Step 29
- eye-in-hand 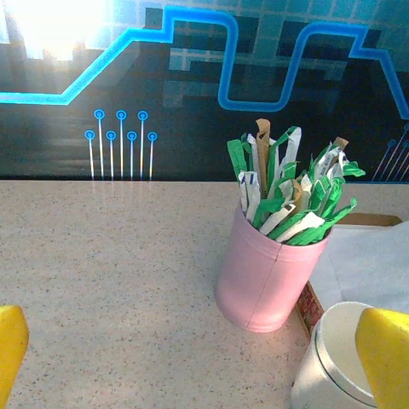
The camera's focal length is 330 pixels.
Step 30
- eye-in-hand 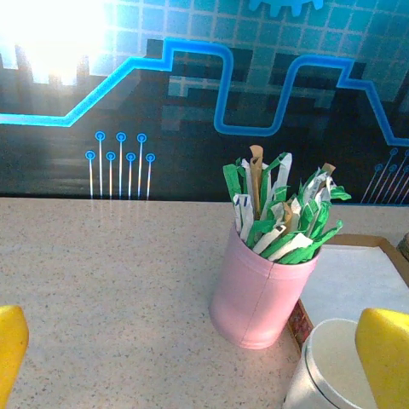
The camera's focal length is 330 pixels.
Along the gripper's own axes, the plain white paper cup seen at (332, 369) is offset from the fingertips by 15.2 centimeters right, 24.2 centimeters down and 16.7 centimeters forward.
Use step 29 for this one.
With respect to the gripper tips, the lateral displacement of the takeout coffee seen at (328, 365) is 11.1 centimeters right.
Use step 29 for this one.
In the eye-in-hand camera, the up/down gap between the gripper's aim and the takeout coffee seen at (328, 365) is 16.1 centimeters down.
